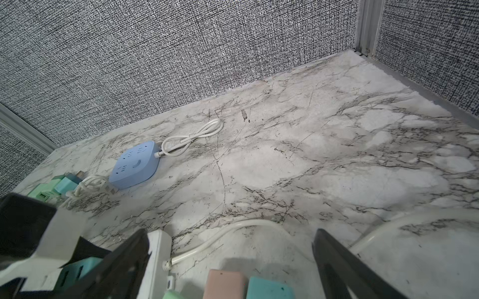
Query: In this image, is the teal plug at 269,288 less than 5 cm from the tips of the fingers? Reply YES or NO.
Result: NO
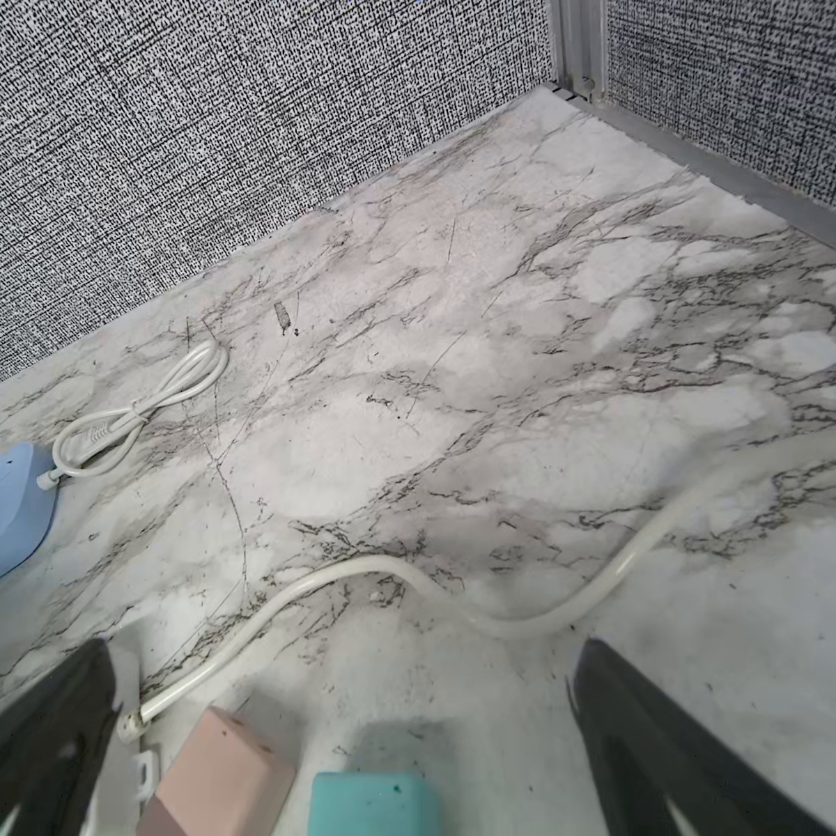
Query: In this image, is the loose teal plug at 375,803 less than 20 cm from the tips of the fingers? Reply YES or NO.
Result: YES
